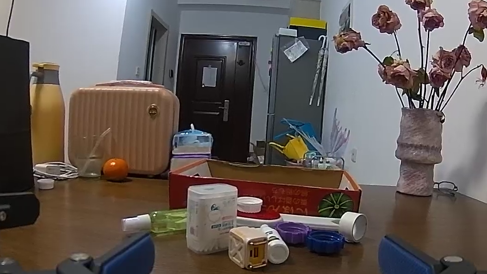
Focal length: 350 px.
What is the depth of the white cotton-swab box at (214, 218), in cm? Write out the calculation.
True size ≈ 6.4 cm
Opposite edges: (187, 217), (236, 220)
Apparent size = √((236 − 187)² + (220 − 217)²) = 49 px
Depth = focal length × true size / apparent size = 350 × 6.4 / 49 = 45.7 cm
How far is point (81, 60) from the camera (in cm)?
278.0
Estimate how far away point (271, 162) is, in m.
3.514
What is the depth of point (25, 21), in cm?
269.5
